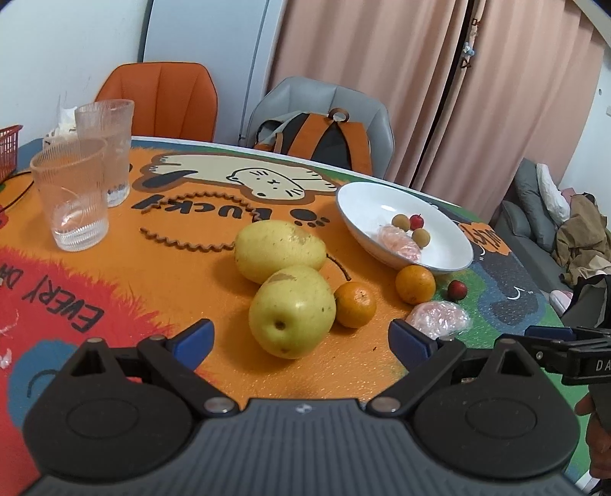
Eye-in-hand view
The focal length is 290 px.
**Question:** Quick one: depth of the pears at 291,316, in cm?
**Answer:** About 17.2 centimetres

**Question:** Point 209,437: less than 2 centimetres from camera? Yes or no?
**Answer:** No

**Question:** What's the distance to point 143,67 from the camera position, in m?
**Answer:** About 0.773 metres

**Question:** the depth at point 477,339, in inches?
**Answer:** About 10.6 inches

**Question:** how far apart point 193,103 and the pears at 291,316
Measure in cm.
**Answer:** About 100.6 centimetres

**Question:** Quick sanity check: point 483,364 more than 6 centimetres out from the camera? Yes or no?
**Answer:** Yes

